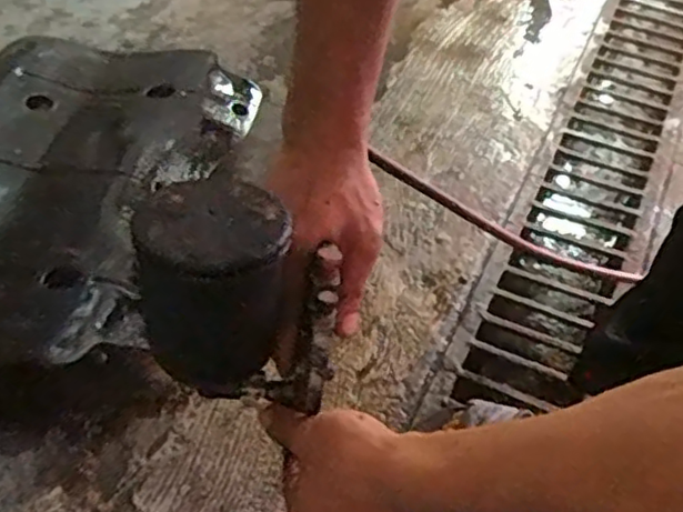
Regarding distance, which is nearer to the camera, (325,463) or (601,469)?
(601,469)

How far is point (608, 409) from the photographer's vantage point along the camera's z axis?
0.29 metres

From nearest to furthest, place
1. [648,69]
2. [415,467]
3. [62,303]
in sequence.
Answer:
[415,467]
[62,303]
[648,69]

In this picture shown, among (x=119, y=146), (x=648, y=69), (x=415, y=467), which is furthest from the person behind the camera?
(x=648, y=69)

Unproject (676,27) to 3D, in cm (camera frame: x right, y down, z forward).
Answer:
(84.5, -57.5, 178.9)

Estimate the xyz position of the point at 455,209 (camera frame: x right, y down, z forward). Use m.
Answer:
(0.180, -0.073, 1.113)

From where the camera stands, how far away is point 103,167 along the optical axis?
3.341 ft

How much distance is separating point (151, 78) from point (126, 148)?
0.637 feet

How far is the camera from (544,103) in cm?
127.8

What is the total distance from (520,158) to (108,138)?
657 millimetres

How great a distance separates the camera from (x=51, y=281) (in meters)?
0.90

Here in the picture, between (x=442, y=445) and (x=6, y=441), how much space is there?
26.39 inches

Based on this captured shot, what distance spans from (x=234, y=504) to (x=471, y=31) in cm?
106.4

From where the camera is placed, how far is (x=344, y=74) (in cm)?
41.9

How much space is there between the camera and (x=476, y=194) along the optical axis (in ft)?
3.71

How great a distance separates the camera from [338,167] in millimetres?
423

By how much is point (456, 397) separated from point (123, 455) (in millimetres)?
409

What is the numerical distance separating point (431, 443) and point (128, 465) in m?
0.58

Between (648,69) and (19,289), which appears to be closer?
(19,289)

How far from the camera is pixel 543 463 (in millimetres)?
289

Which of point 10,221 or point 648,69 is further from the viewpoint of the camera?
point 648,69

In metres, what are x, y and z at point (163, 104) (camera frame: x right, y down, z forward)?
(-0.278, -0.236, 1.122)

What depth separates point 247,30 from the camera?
4.629ft
